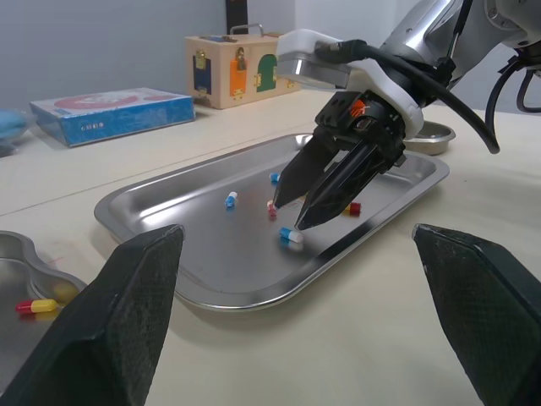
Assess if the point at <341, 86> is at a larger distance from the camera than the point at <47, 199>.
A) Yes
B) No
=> B
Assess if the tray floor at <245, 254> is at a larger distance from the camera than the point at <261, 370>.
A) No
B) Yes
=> B
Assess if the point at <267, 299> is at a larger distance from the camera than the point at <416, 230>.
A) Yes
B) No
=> A
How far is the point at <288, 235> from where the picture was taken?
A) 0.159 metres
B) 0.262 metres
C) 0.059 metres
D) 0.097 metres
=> B
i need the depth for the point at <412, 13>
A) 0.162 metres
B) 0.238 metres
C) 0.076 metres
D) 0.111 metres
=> B
